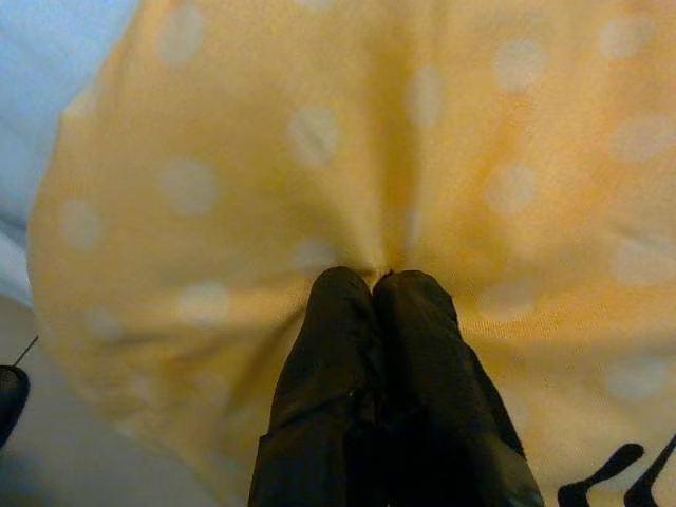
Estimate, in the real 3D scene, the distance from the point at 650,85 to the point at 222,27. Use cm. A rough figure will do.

8 cm

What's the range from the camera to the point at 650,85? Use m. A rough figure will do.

That's 0.08 m.

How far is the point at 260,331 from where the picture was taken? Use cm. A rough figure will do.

The depth is 10 cm.

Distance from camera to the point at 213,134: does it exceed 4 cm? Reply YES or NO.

YES.

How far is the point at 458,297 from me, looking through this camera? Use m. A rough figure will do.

0.10 m from the camera.

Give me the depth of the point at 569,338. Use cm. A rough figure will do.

It's about 10 cm away.

